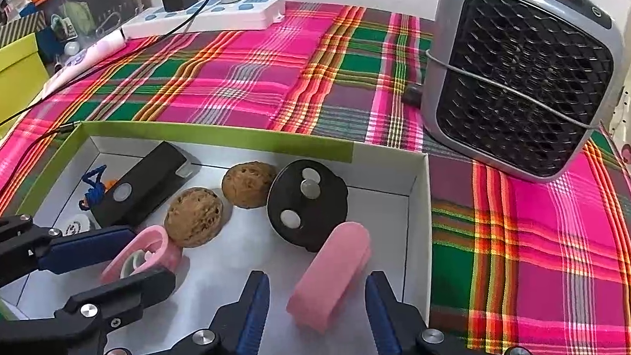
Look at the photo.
### Is it true or false that the grey heater lies on the side of the pink block at column 345, row 254 opposite the left?
True.

### To blur out the grey heater for privacy, which half of the image should I blur, right or left?
Right.

### Using top-left origin pixel coordinates, which of the pink block at column 345, row 254 or the grey heater has the minimum vertical coordinate?
The grey heater.

### If this image were a map with north pointing up, which of the grey heater or the pink block at column 345, row 254 would lie further north?
The grey heater.

